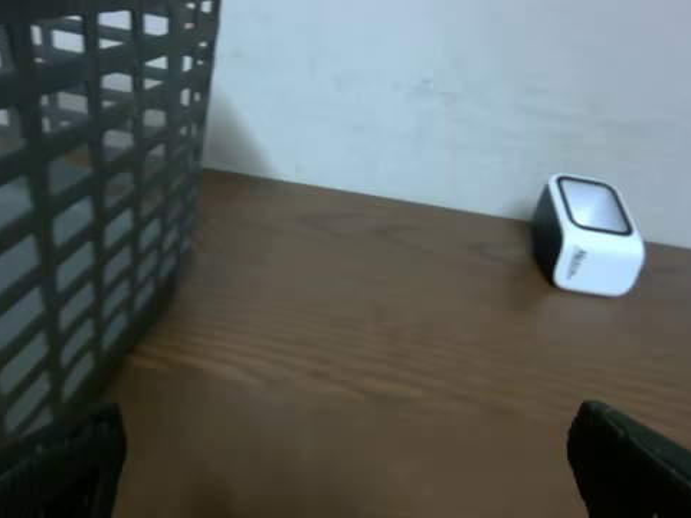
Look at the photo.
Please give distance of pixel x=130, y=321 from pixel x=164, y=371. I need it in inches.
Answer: 1.8 inches
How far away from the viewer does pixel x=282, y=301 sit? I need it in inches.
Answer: 15.6 inches
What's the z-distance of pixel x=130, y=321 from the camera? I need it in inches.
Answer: 11.4 inches
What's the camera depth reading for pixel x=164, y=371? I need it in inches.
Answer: 12.3 inches
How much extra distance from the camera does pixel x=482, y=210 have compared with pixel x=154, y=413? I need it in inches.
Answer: 13.3 inches
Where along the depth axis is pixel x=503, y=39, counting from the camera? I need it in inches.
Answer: 19.8 inches
